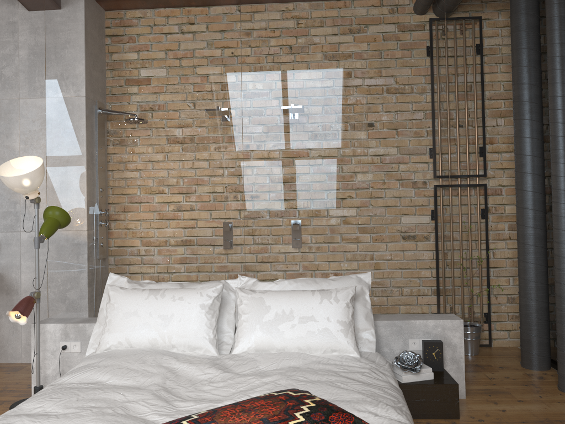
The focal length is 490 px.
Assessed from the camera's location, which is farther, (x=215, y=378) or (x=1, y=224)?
(x=1, y=224)

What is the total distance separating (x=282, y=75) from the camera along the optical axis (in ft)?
11.1

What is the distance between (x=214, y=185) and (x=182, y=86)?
28.7 inches

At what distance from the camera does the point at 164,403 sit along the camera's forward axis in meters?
2.06

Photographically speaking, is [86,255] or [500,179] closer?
[86,255]

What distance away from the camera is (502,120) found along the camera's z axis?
4.35m

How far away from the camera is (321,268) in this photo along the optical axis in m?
3.36

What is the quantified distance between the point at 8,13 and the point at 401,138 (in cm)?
347

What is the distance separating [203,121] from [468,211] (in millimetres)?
2413

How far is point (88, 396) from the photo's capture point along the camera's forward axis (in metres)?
2.09

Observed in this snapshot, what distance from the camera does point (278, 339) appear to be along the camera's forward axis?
2.72 m

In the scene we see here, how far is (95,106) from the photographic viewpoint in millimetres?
3472

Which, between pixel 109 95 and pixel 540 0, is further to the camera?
pixel 540 0

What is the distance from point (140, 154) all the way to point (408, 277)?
2.04 m

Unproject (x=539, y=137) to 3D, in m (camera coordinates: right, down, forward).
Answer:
(1.92, -0.56, 3.65)

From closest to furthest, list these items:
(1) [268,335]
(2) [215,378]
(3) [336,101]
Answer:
(2) [215,378], (1) [268,335], (3) [336,101]

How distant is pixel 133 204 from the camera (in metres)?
3.44

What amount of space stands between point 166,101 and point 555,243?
279cm

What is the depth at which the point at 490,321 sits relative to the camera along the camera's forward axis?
4227 millimetres

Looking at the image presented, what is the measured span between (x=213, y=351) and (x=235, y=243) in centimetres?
86

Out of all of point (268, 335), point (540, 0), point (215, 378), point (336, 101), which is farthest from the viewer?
point (540, 0)

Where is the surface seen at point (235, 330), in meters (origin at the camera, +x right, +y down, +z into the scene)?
(-0.31, 0.77, 3.17)

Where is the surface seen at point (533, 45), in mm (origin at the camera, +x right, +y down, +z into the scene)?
(1878, -1246, 3664)
